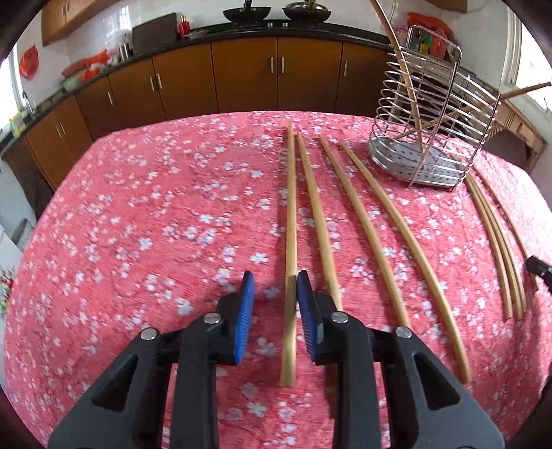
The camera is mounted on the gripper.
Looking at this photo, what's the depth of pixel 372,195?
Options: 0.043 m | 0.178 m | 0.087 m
0.178 m
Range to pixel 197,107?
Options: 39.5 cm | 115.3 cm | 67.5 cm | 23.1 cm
115.3 cm
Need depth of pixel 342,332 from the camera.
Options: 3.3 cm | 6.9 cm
6.9 cm
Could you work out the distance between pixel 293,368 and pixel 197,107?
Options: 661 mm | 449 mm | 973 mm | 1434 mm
1434 mm
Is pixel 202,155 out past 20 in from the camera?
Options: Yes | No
No
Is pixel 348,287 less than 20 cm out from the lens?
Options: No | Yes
Yes
